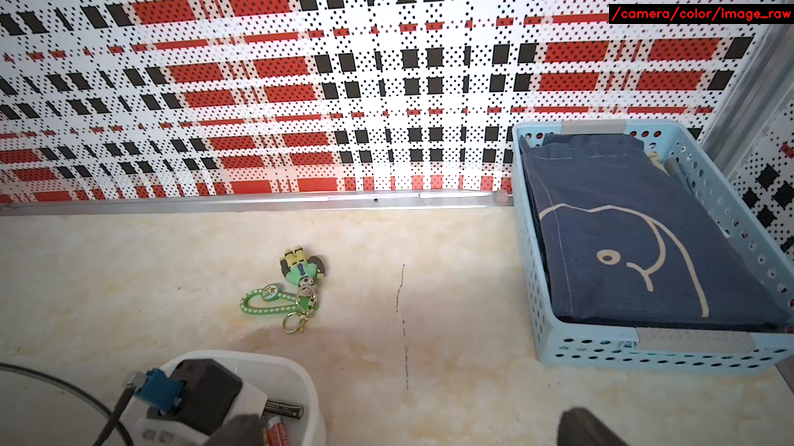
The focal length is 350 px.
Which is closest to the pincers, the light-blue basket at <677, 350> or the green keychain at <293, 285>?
light-blue basket
